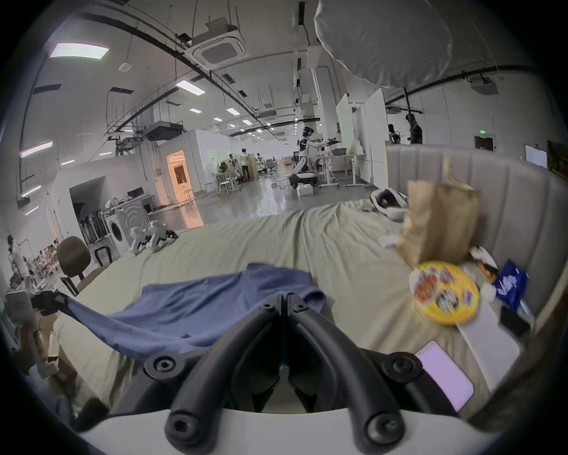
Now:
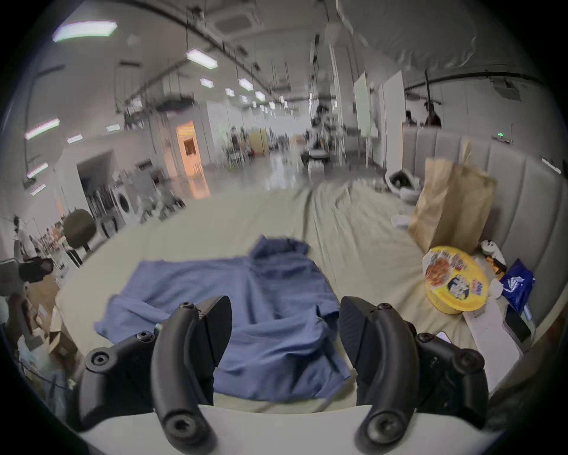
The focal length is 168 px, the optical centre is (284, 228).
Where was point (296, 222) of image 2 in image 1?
[287, 250]
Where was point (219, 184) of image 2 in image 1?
[210, 210]
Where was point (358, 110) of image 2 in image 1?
[343, 130]
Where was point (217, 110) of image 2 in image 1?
[206, 137]
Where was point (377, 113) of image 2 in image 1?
[361, 131]
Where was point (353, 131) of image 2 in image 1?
[339, 151]
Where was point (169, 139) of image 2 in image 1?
[160, 167]
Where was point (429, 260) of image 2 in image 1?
[417, 278]
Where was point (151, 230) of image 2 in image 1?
[146, 260]
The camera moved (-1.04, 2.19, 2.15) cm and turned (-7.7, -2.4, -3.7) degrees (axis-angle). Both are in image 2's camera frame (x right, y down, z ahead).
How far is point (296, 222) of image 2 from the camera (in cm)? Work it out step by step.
In image 1: (287, 250)
Lens distortion: small
Without the rotation = (287, 250) rotated by (7.7, 2.4, 3.7) degrees = (293, 228)
Disparity in y = 228 - 222 = 6 px, too small to triangulate
Estimated depth ≈ 59.3 cm
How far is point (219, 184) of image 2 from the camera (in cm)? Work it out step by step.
In image 1: (210, 210)
Lens distortion: small
Without the rotation = (210, 210) rotated by (7.7, 2.4, 3.7) degrees = (219, 183)
Disparity in y = 183 - 184 = -1 px, too small to triangulate
Estimated depth ≈ 376.7 cm
